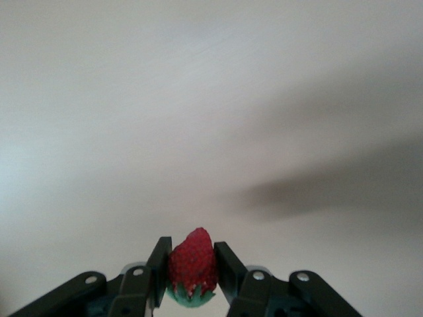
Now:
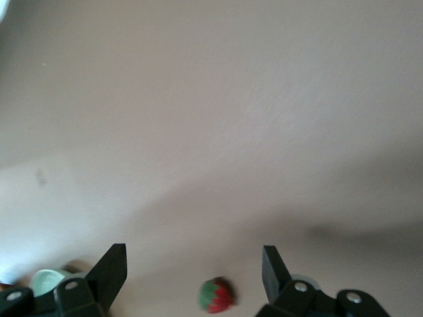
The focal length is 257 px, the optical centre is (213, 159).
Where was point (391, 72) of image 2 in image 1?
[191, 164]
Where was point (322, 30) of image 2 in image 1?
[149, 121]
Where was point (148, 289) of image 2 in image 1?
[28, 288]
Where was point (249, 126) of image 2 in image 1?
[100, 178]
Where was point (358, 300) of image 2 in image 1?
on the gripper
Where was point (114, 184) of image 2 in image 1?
out of view
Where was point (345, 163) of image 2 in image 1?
[165, 217]
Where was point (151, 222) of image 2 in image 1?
[25, 238]
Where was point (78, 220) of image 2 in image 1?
out of view
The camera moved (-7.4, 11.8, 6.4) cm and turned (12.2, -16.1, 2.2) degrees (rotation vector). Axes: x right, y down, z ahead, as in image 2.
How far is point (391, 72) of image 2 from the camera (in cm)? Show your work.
Match in image 1: (191, 164)
Lens distortion: small
Without the rotation = (191, 164) rotated by (-12.2, 16.1, -2.2) degrees = (266, 220)
Parallax in y = 220 - 72 = 148 px
Pixels from centre = 220 - 159 = 61 px
Depth = (focal length · move down - pixels from centre · move ahead) / parallax = (257 · 11.8 - 61 · 6.4) / 148 = (3032.6 - 390.4) / 148 = 2642.2 / 148 = 17.9 cm
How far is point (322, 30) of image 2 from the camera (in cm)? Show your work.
Match in image 1: (149, 121)
Lens distortion: small
Without the rotation = (149, 121) rotated by (-12.2, 16.1, -2.2) degrees = (223, 178)
Parallax in y = 178 - 30 = 148 px
Pixels from centre = 178 - 159 = 19 px
Depth = (focal length · move down - pixels from centre · move ahead) / parallax = (257 · 11.8 - 19 · 6.4) / 148 = (3032.6 - 121.6) / 148 = 2911 / 148 = 19.7 cm
